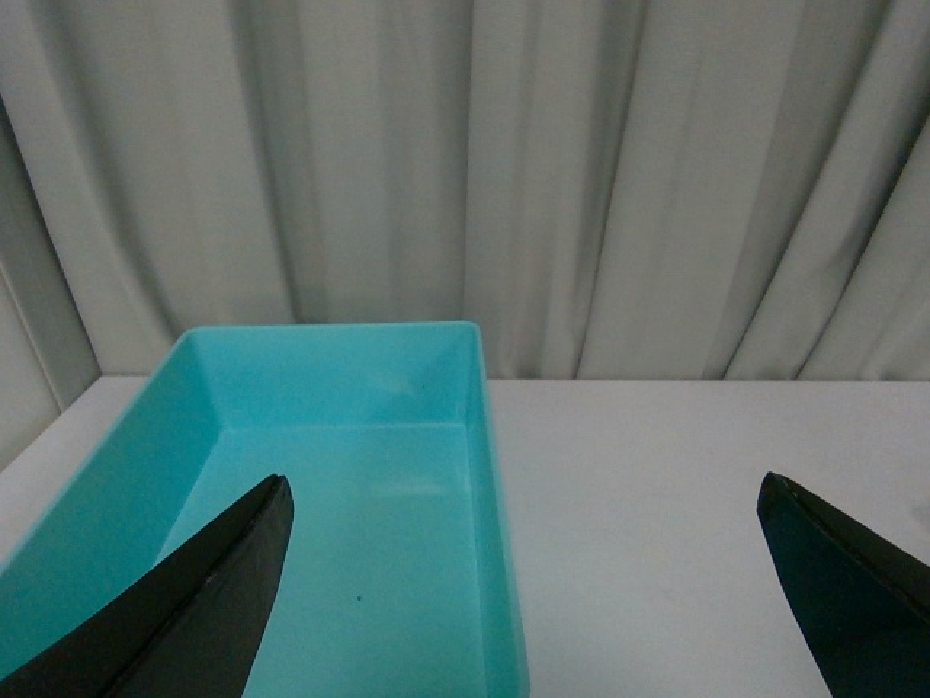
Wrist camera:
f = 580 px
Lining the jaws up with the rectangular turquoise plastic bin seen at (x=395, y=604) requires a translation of 5.2cm left and 24.6cm down.
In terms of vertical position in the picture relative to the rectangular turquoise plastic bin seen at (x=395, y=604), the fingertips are further up.
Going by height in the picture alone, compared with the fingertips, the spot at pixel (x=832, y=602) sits lower.
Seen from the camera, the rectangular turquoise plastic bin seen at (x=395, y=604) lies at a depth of 36.2cm.
